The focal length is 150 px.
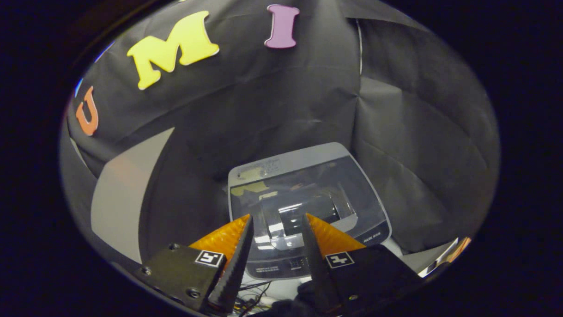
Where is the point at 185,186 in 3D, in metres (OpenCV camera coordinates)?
(-0.196, 0.067, 0.255)

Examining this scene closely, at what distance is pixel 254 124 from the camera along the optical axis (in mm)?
642

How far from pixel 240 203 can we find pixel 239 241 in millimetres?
269

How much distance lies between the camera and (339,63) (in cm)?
45.2

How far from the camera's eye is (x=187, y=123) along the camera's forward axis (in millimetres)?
518

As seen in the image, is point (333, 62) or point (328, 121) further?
point (328, 121)

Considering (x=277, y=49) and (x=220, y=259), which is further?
(x=277, y=49)

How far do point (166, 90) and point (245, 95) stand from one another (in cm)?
32.7

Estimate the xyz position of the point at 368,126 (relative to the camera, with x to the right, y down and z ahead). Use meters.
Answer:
(0.406, -0.170, 0.597)

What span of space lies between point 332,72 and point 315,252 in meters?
0.661

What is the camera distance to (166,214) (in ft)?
0.541

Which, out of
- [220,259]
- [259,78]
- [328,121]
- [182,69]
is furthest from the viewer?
[328,121]

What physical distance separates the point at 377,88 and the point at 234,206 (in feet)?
2.398

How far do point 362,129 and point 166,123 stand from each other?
2.954ft

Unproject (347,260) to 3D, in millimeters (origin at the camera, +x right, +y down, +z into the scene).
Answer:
(38, 68, 59)

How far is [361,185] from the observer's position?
0.346 metres

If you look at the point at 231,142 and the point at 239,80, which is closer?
the point at 239,80

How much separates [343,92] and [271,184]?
21.90 inches

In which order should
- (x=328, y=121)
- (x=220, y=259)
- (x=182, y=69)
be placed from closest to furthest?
(x=220, y=259) → (x=182, y=69) → (x=328, y=121)

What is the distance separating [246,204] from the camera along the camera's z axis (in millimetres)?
349

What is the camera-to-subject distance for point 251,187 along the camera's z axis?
371 millimetres

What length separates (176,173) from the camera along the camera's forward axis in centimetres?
23.6

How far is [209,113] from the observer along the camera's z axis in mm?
528
